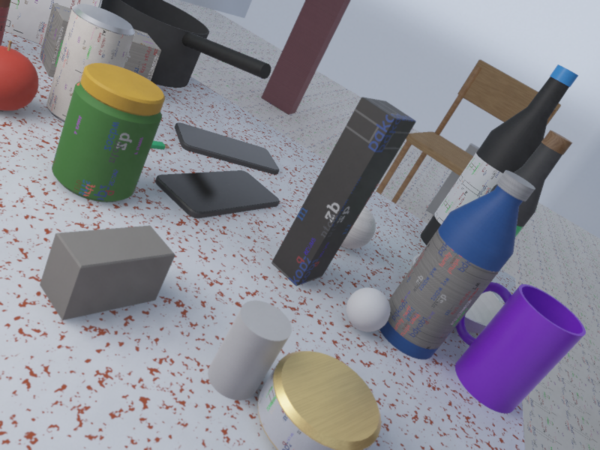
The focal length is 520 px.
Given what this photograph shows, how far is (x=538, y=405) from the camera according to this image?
1806 mm

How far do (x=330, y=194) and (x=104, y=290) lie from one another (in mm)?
221

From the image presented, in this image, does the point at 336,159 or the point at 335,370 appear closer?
the point at 335,370

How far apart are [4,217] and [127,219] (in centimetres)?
10.5

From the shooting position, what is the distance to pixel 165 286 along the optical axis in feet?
1.43

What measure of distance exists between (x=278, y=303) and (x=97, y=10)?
0.38 meters

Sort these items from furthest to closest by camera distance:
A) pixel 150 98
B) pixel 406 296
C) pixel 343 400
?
pixel 406 296, pixel 150 98, pixel 343 400

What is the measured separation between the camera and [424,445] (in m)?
0.42

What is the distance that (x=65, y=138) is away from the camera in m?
0.47

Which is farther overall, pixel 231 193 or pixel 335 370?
pixel 231 193

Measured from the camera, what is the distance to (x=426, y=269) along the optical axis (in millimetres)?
494

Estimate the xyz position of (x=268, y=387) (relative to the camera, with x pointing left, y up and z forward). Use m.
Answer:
(0.022, -0.112, 0.362)

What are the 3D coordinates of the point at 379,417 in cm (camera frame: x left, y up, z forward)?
(-5.7, -13.6, 37.1)

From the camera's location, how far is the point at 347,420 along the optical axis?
352 mm

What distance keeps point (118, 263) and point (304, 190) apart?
0.42 m

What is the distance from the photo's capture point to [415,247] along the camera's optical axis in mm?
767

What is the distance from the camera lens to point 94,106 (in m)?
0.44
